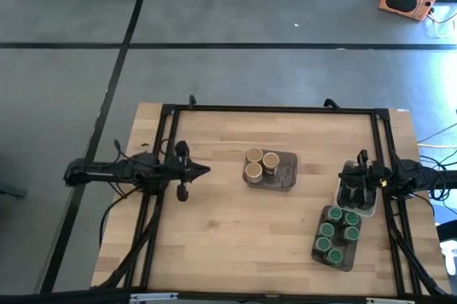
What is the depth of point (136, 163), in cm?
78.6
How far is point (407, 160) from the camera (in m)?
0.801
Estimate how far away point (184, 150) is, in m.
0.885
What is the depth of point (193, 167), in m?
0.886
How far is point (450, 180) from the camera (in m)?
0.865
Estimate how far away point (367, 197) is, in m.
0.819
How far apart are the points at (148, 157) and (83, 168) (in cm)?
25.7
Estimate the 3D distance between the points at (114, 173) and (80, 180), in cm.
17.6
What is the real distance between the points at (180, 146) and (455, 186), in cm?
93.7
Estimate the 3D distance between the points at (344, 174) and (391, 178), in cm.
14.6
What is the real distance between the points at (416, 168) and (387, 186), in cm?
10.9
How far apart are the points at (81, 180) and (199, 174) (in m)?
0.419
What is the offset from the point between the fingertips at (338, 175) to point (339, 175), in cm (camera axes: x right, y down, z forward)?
0.3, 0.0, 0.2
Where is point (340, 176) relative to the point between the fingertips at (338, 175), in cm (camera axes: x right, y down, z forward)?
0.4, 0.2, -0.7
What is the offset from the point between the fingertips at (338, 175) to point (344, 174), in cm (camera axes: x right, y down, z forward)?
1.5, -0.3, -0.5
